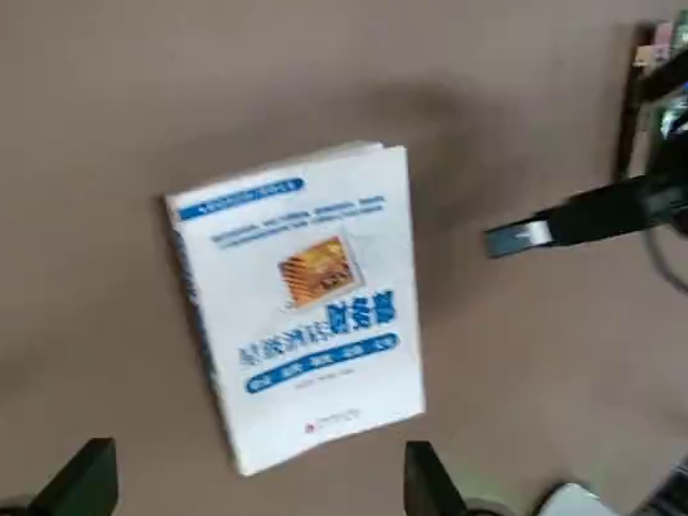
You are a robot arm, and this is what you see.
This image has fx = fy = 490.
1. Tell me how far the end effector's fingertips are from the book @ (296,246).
Roughly 21.6 cm
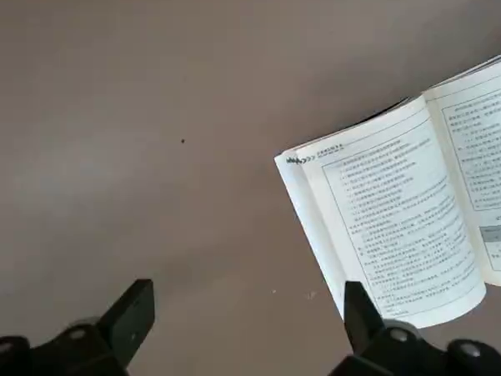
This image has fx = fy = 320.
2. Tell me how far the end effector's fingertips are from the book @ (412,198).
Roughly 22.1 cm
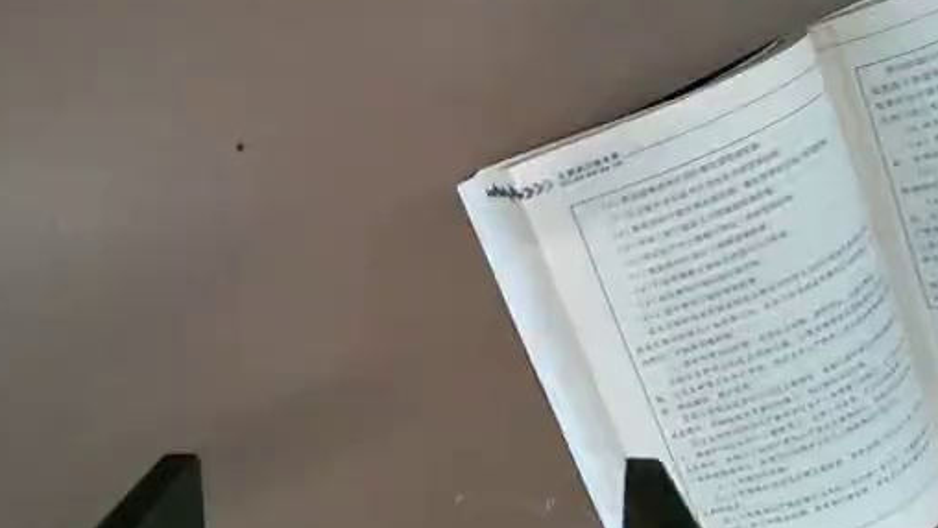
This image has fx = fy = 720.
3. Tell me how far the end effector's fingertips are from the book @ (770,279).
Roughly 19.8 cm
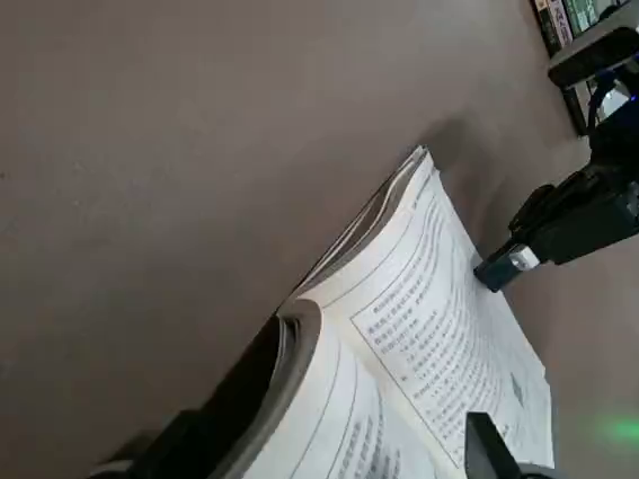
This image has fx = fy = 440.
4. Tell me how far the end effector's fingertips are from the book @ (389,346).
Roughly 6.9 cm
